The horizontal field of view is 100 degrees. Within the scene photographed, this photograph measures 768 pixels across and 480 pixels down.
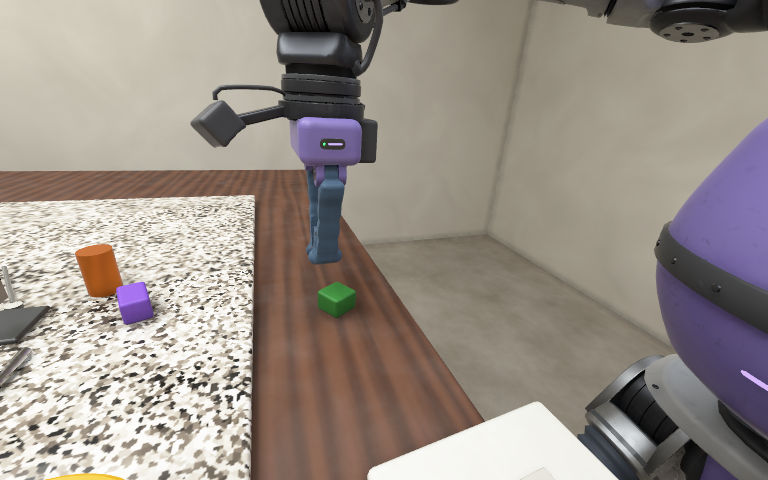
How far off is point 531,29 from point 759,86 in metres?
1.29

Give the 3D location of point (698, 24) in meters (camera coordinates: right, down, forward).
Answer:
(0.344, -0.236, 0.357)

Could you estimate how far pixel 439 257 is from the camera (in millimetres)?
2215

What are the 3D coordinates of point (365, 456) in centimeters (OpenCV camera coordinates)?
(-1.2, 13.7, 20.6)

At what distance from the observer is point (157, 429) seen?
0.658ft

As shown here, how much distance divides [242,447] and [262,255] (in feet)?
0.96

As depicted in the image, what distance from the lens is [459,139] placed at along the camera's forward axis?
7.437 ft

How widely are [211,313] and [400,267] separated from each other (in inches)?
69.27

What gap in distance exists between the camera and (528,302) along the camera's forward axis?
176.1 centimetres

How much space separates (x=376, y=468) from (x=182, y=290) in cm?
26.7

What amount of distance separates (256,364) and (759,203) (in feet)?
1.44

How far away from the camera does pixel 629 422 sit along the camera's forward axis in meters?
0.53

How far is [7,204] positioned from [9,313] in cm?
41.1

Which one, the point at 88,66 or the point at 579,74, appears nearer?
the point at 88,66

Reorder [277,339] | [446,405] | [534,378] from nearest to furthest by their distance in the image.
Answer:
[446,405] → [277,339] → [534,378]

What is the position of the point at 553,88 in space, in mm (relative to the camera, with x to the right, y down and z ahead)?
(1025, -917, 1972)

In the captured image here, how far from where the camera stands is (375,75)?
6.302 ft

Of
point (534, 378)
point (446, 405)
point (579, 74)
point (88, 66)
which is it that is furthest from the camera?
point (579, 74)

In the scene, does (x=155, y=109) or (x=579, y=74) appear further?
(x=579, y=74)

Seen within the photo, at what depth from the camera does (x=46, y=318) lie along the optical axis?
0.29m

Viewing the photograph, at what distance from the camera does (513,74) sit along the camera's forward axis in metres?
2.21

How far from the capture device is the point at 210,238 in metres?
0.47
